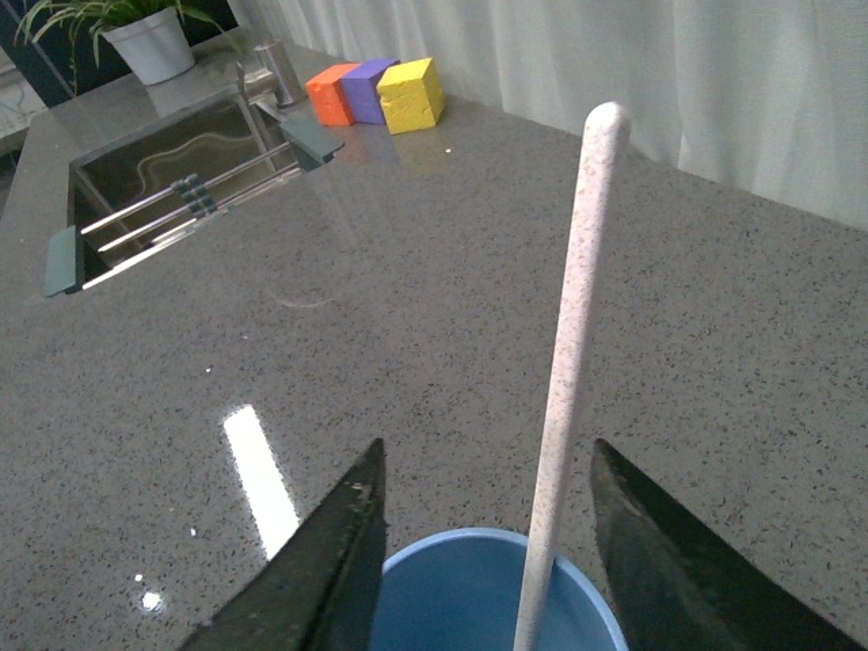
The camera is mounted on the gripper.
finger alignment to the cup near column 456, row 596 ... left 0.1 centimeters / down 8.7 centimeters
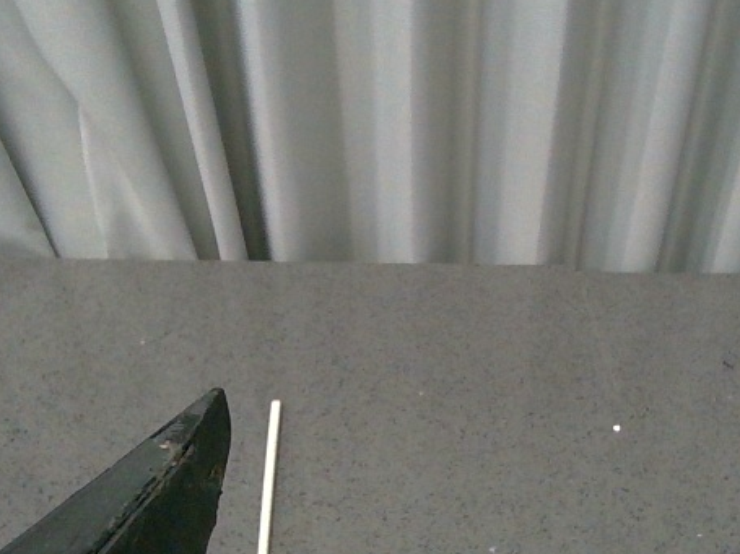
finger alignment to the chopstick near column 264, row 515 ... left 11.4 centimeters / down 27.5 centimeters
